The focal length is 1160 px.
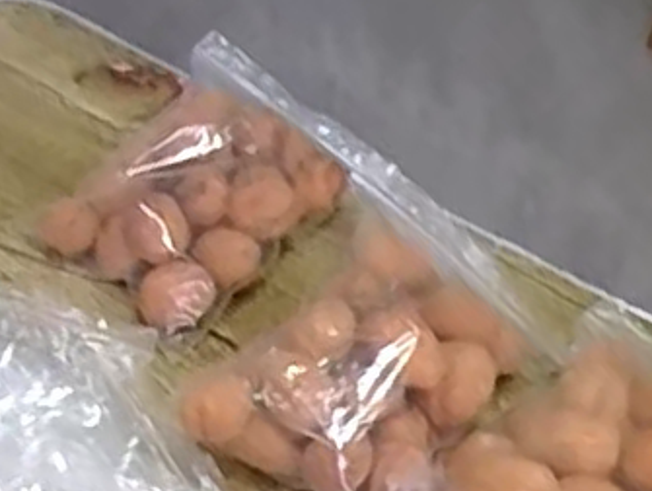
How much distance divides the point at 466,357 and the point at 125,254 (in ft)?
0.593

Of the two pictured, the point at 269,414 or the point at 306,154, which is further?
the point at 306,154

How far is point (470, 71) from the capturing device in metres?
2.041

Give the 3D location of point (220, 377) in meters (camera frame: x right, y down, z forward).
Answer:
(-0.048, 0.061, 0.530)

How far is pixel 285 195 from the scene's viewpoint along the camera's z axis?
0.620 meters

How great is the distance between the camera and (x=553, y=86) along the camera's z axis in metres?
2.012

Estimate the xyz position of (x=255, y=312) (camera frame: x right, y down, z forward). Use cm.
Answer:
(-3.8, 3.6, 62.0)

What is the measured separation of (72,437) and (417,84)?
1.441 m

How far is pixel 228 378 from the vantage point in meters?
0.524

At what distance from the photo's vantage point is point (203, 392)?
0.521 m

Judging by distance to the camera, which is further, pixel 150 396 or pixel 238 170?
pixel 238 170

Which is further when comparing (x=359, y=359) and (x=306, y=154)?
(x=306, y=154)

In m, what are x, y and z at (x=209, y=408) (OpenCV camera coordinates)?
(-0.052, 0.073, 0.515)

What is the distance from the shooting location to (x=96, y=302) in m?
0.603

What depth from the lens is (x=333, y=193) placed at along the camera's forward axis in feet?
2.184

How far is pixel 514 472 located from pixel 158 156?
0.837 feet

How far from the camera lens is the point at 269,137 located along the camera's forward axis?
25.17 inches

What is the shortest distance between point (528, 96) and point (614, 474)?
5.097 ft

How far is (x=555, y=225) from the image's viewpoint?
1640 millimetres

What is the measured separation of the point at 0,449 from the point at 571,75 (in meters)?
1.650

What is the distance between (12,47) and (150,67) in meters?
0.095
